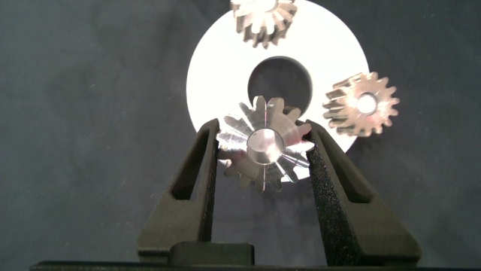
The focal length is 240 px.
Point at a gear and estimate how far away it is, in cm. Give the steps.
Location: (359, 105)
Endpoints: (352, 77), (369, 135)
Size in the image = sqrt((369 - 352)^2 + (135 - 77)^2) = 60 px
Physical size: about 3.9 cm
Distance = focal length * physical size / size in the image = 240 * 3.9 / 60 = 15.6 cm
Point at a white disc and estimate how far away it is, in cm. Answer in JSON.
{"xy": [319, 44], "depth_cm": 18.2}
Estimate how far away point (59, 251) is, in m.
0.187
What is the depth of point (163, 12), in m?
0.184
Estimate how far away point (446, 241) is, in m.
0.201
